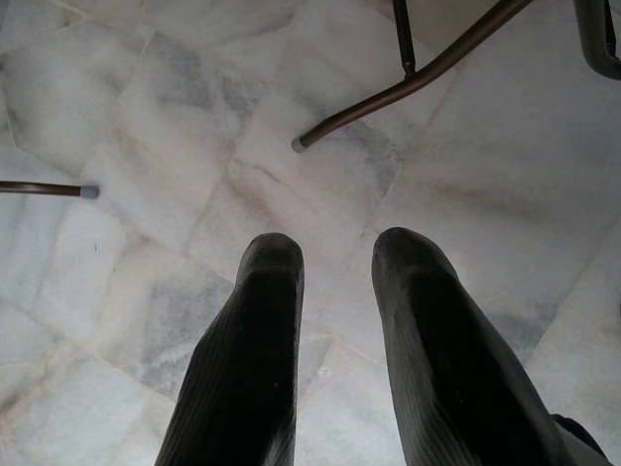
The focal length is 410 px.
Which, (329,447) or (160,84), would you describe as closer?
(329,447)

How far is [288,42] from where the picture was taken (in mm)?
701

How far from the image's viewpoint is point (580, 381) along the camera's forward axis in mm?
591

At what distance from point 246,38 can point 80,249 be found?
498mm

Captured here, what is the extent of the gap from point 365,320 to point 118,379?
46.1cm

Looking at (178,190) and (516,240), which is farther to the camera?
(178,190)

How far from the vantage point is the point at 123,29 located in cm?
79.6

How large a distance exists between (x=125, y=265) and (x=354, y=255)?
0.42 meters

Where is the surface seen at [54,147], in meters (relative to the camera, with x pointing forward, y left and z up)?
(0.808, 0.517, 0.173)

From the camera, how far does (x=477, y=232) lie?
628 millimetres

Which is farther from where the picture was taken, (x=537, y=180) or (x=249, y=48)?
(x=249, y=48)

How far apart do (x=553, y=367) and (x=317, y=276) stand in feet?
1.25

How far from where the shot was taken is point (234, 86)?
2.352 feet

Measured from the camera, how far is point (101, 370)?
0.74m

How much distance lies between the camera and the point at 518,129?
0.62 meters

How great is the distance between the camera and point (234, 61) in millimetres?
720

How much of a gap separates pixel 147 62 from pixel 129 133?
14.1cm

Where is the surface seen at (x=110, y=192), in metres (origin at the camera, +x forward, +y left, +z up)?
(0.757, 0.376, 0.076)

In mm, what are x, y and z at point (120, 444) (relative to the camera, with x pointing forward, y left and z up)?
(725, 343, -382)

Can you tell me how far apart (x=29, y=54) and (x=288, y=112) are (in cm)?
60.5

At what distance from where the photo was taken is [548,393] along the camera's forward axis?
600 mm
